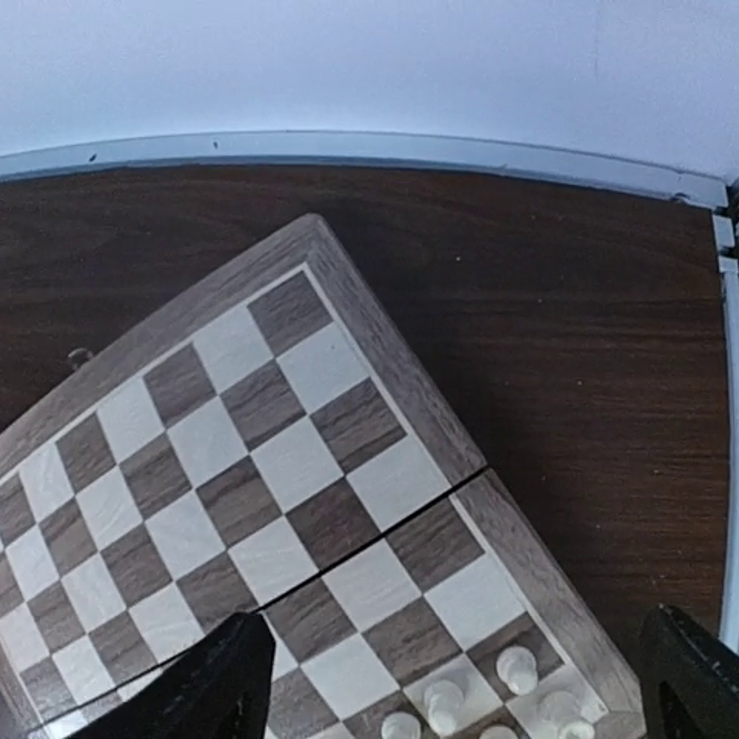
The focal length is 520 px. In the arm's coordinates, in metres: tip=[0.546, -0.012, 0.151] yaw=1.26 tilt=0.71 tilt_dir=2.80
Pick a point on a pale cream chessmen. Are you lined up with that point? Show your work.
Pale cream chessmen: pixel (518, 662)
Spot straight below the gripper: (449, 583)
Gap right in the picture ≈ 0.027 m
Gap up in the picture ≈ -0.035 m
Picture right, in the arm's axes = (cos(yaw), sin(yaw)) = (cos(1.26), sin(1.26)) = (0.306, 0.952)
Picture up, in the arm's axes = (-sin(yaw), cos(yaw)) = (-0.952, 0.306)
Move = gap right × picture right + gap up × picture up = 0.027 × (0.306, 0.952) + (-0.035) × (-0.952, 0.306) = (0.042, 0.015) m
Target = tip + move = (0.546, -0.012) + (0.042, 0.015) = (0.588, 0.003) m
Length of the move = √(0.042² + 0.015²) = 0.045 m
Lined up (within 0.02 m)? 0.045 ≥ 0.02, so no
